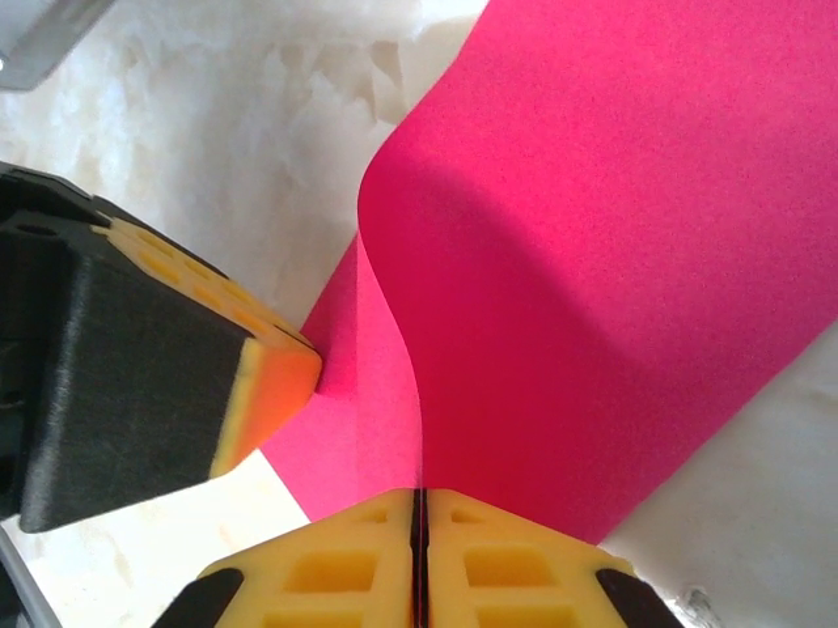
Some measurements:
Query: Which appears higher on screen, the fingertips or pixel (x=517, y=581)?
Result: The fingertips
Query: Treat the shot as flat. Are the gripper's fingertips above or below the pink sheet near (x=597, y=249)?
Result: Below
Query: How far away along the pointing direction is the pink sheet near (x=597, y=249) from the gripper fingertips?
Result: 3 centimeters
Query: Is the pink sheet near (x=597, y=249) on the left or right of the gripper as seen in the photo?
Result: Right
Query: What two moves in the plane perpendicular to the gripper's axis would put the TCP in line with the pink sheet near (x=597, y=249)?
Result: 4 centimeters to the right; 4 centimeters up
